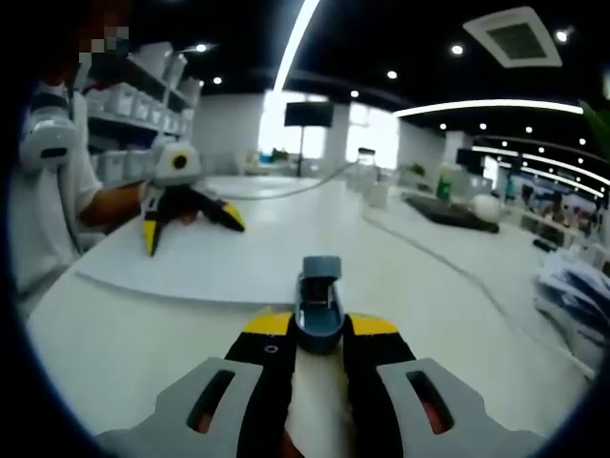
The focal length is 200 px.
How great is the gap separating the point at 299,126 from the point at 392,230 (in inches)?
85.25

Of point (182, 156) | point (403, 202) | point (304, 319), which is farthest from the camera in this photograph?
point (403, 202)

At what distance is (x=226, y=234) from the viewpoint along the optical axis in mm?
262

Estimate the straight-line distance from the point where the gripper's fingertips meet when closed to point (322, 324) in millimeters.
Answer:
24

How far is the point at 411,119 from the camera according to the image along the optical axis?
4684 millimetres

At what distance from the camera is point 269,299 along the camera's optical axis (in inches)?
5.83

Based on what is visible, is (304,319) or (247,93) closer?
(304,319)

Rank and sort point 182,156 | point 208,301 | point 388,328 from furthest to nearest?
1. point 182,156
2. point 208,301
3. point 388,328

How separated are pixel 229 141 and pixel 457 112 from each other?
18.528 ft

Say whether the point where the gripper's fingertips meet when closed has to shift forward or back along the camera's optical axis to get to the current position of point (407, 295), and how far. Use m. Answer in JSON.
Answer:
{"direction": "forward", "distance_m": 0.035}

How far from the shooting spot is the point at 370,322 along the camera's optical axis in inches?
3.53

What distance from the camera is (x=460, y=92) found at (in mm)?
2729

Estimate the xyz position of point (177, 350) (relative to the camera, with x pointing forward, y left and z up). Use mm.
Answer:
(81, 84, -78)

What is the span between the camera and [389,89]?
3747mm

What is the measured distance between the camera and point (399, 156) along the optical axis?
4.875m

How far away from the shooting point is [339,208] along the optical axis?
471 millimetres

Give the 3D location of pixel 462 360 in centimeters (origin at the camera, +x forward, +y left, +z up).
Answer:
(8.4, -9.8, -9.3)

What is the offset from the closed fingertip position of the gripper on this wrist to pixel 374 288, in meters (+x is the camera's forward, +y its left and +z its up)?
(0.046, -0.041, -0.006)

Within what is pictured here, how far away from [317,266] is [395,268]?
5.40 inches

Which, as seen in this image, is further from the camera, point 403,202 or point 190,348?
point 403,202

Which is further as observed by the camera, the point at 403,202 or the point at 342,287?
the point at 403,202

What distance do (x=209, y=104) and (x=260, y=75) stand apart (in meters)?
1.370

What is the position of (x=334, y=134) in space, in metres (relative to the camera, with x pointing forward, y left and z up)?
(4.437, -0.393, 2.065)

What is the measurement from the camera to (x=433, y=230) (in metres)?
0.366

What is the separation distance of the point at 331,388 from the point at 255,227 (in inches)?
10.12

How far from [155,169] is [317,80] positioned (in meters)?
4.349

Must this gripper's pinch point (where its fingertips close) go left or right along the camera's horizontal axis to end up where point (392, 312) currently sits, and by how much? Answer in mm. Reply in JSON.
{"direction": "right", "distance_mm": 48}
